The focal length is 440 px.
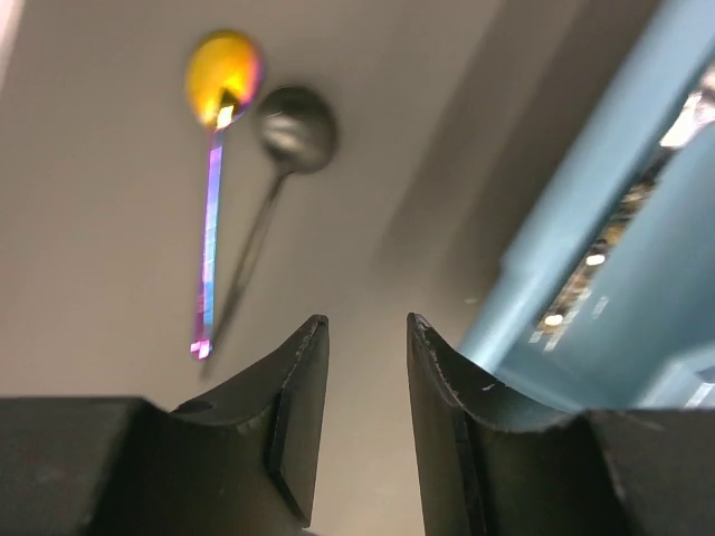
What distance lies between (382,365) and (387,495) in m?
0.112

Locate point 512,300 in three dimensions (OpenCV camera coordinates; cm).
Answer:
(6.5, 1.4, 19.1)

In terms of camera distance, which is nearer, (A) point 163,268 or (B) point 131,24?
(B) point 131,24

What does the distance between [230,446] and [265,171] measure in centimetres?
23.9

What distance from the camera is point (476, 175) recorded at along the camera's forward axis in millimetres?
268

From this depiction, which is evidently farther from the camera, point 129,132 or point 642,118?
point 129,132

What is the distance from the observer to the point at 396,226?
0.277 metres

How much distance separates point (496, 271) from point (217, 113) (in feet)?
0.640

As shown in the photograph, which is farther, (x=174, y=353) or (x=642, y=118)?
(x=174, y=353)

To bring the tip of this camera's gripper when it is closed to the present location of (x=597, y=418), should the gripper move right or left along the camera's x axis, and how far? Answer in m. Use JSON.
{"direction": "right", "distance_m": 0.017}

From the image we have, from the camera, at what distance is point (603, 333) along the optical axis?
28.1 centimetres

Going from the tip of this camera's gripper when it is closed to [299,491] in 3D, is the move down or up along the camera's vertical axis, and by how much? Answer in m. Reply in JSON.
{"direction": "down", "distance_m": 0.026}

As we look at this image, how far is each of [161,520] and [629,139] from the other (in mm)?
198

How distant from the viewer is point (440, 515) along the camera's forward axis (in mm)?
74

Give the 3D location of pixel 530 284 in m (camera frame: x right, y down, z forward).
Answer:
(0.072, 0.007, 0.188)

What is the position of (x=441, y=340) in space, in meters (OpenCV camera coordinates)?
(0.021, 0.019, 0.117)

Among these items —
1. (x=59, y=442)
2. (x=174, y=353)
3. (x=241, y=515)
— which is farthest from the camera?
(x=174, y=353)

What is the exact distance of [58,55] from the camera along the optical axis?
0.251 m

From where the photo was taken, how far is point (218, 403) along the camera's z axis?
75mm

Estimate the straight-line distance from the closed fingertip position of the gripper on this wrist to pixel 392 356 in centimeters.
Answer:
16.1

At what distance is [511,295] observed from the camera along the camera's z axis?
19.1 centimetres

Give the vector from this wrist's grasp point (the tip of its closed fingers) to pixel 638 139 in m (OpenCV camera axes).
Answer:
(0.109, -0.071, 0.023)

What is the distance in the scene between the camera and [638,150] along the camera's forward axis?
17.5 cm

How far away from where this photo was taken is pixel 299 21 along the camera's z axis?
24.5cm

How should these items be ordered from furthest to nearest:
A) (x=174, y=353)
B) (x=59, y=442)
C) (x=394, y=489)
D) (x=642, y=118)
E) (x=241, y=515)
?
1. (x=394, y=489)
2. (x=174, y=353)
3. (x=642, y=118)
4. (x=241, y=515)
5. (x=59, y=442)

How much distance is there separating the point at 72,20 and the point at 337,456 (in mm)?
328
